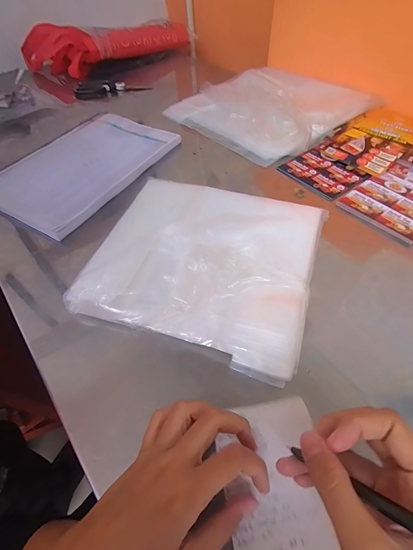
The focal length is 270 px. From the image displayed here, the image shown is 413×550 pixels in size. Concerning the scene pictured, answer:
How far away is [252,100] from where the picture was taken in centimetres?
51.1

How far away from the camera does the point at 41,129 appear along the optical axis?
0.575 metres

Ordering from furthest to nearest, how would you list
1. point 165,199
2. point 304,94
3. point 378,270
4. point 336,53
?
point 336,53 > point 304,94 > point 165,199 > point 378,270

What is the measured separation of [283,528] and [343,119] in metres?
0.588

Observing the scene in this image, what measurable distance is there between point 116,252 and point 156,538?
0.830ft

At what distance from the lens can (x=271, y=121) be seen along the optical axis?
0.474m

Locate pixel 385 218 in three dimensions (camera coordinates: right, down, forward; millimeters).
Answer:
(240, -76, 365)

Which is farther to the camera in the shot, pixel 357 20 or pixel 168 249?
pixel 357 20

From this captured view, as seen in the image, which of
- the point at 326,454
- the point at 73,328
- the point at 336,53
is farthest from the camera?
the point at 336,53

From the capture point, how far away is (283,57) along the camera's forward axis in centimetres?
69.9

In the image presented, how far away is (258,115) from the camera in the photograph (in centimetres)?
48.9

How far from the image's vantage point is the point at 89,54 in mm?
689

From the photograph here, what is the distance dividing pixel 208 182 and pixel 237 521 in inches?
16.21

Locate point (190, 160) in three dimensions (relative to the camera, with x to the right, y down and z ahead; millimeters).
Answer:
(-29, -199, 475)

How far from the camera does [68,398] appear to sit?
70.6 centimetres

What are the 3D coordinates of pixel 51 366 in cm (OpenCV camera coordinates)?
(-37.1, 21.9, 65.2)

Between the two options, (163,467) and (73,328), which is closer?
(163,467)

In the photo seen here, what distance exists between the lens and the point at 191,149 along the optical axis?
0.498 metres

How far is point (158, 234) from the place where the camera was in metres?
0.335

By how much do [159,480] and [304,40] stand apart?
3.023ft

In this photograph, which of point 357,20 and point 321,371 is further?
point 357,20

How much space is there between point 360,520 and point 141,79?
937mm

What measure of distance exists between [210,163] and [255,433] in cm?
40.7
